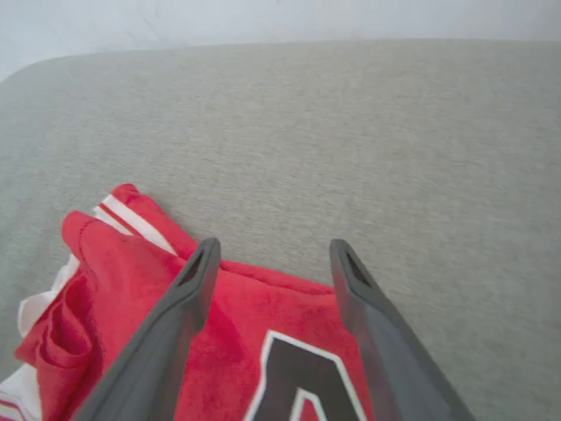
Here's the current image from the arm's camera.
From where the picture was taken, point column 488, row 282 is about fifteen centimetres away.
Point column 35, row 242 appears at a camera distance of twenty-three centimetres.
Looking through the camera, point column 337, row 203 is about nineteen centimetres away.
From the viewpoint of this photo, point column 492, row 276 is fifteen centimetres away.
